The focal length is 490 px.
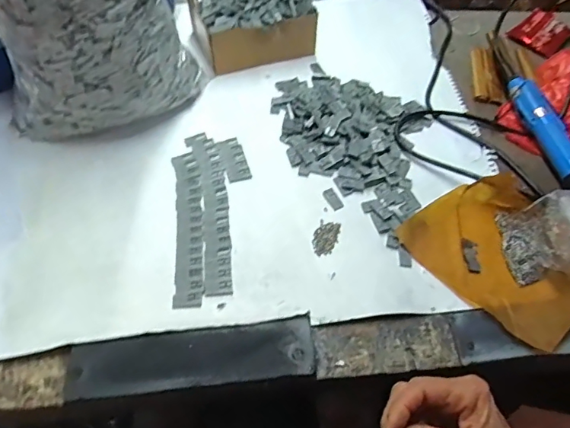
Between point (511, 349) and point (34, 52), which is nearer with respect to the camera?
point (511, 349)

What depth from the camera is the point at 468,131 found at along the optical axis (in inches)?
25.39

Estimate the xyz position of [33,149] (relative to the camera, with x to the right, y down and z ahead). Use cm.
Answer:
(-30.0, -7.8, 61.8)

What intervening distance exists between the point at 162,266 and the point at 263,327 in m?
0.129

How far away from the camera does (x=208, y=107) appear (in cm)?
66.7

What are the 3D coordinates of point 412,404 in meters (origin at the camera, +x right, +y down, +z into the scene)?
(0.090, 0.133, 0.334)

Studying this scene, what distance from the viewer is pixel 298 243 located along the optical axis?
0.532m

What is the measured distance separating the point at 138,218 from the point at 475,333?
0.380 meters

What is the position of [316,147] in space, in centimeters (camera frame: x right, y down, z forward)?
(4.2, -8.4, 61.1)

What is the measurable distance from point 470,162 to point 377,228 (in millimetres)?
162

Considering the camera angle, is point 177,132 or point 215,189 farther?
point 177,132

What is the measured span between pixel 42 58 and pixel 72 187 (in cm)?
14.5

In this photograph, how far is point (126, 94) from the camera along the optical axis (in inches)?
22.47

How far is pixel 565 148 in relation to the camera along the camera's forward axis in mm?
588

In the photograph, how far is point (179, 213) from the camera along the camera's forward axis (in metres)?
0.561

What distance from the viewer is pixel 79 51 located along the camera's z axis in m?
0.501

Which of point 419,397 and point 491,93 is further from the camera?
point 491,93

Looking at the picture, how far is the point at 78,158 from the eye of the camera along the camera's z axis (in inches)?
24.27

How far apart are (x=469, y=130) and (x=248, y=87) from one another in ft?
1.025

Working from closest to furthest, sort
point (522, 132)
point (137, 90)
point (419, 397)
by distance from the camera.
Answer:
point (419, 397), point (137, 90), point (522, 132)

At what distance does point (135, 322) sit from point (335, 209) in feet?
0.802

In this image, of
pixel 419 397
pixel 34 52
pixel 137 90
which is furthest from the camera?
pixel 137 90

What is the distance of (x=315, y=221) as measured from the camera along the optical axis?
0.556m
